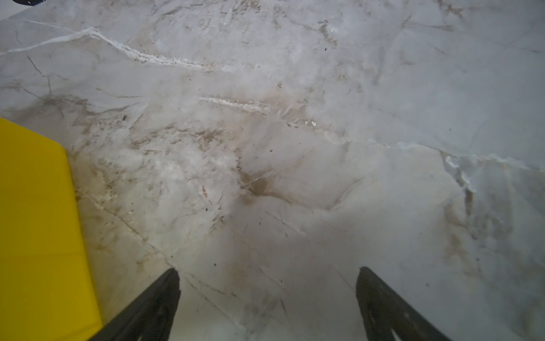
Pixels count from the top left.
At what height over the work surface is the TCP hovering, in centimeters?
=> 3.0 centimetres
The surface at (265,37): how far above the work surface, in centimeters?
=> 0.0 centimetres
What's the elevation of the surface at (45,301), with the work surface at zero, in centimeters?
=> 3.2 centimetres
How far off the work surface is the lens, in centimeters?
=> 13.5 centimetres
